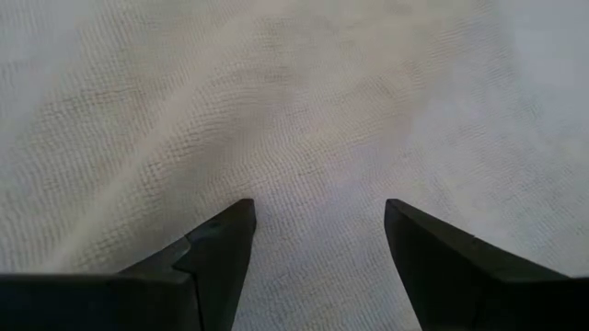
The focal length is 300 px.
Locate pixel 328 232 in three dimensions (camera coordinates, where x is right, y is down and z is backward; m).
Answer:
(0.013, 0.025, -0.111)

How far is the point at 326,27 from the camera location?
5.59 inches

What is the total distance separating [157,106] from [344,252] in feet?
0.288

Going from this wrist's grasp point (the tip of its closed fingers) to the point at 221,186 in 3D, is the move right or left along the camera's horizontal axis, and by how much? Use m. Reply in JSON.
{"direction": "left", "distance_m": 0.037}

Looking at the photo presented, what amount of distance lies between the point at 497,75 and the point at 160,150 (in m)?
0.175

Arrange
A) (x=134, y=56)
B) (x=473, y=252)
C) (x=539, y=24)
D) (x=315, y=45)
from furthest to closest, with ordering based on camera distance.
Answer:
(x=539, y=24) > (x=315, y=45) > (x=134, y=56) > (x=473, y=252)

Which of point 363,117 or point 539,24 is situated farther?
point 539,24

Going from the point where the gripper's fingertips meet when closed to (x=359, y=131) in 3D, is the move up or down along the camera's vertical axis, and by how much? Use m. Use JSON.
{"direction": "up", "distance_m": 0.033}

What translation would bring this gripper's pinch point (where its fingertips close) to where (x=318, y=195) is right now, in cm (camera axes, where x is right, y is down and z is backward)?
(-0.1, -0.7, -0.6)

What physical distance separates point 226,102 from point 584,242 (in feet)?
0.588

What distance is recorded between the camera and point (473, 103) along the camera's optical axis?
152 millimetres

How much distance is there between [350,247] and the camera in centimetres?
11.2

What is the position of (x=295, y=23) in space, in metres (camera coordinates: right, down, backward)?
(0.001, -0.066, -0.138)

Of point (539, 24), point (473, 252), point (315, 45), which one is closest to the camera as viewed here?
point (473, 252)

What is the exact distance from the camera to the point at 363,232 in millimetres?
115

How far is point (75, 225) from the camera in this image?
0.299ft

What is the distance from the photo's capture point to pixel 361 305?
0.106 metres

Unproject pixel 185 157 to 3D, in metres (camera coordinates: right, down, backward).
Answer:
(-0.038, -0.003, -0.104)

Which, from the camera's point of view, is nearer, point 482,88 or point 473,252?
point 473,252

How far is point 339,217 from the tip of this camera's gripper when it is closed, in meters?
0.009

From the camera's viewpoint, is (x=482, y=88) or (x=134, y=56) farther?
(x=482, y=88)

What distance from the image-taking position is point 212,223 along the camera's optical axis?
3.19 inches

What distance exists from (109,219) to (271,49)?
90 millimetres

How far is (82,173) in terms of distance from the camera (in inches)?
3.80

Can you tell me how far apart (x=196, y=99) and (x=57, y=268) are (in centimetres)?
6.9

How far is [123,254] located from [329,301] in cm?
7.0

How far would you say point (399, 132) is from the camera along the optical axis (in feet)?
0.440
